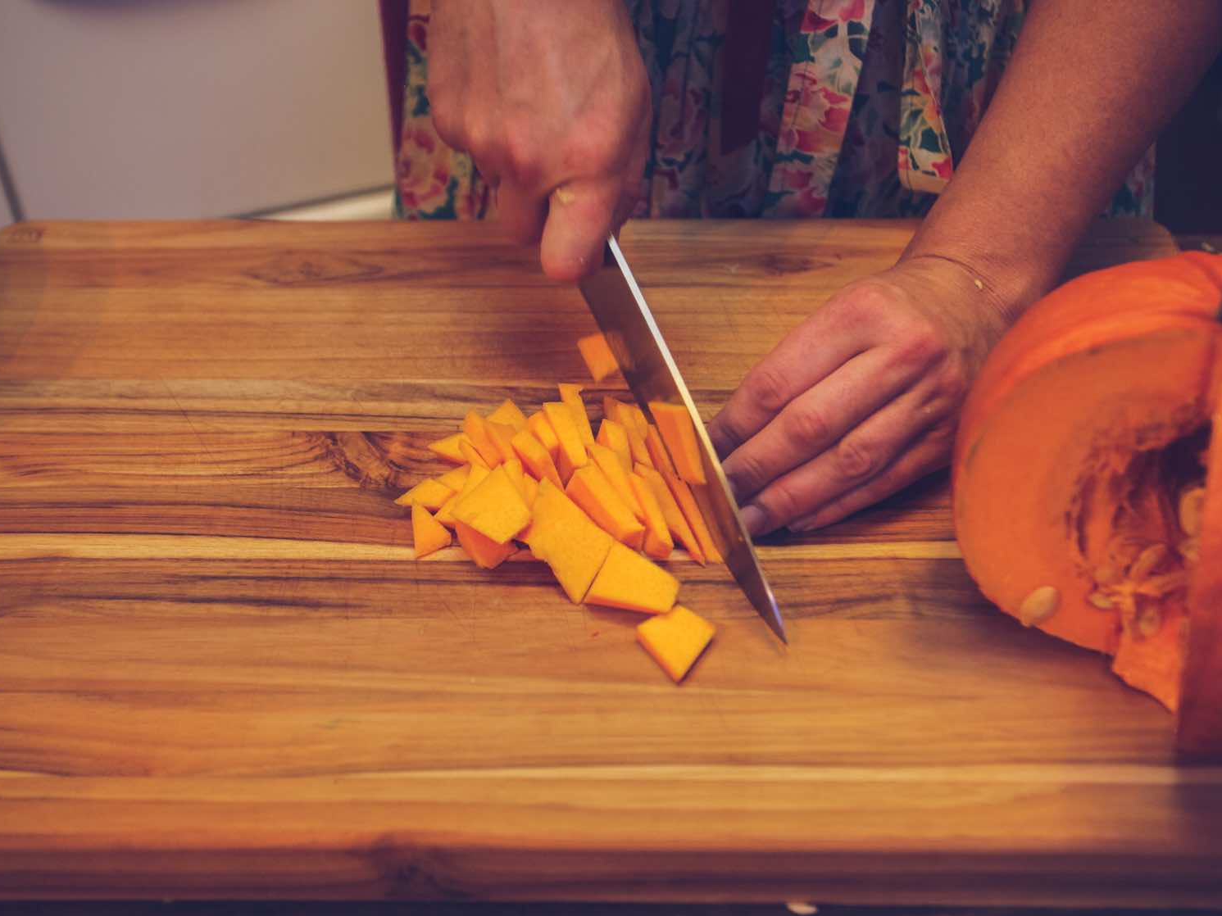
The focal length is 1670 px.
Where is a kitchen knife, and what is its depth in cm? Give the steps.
Pixel: (671, 389)
Endpoints: (603, 251), (784, 641)
Span in pixels = √((784 − 603)² + (641 − 251)²) = 430 px
Real span ≈ 17.8 cm
Depth = focal length × real span ÷ span in pixels = 1670 × 17.8 ÷ 430 = 69.1 cm
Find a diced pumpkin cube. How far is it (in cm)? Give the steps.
Pixel: (566, 541)
Endpoints: (539, 482), (586, 593)
Span in pixels = √((586 − 539)² + (593 − 482)²) = 121 px
Real span ≈ 4.8 cm
Depth = focal length × real span ÷ span in pixels = 1670 × 4.8 ÷ 121 = 66.2 cm
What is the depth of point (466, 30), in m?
0.702
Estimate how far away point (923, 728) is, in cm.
61.3
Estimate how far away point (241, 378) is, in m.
0.762
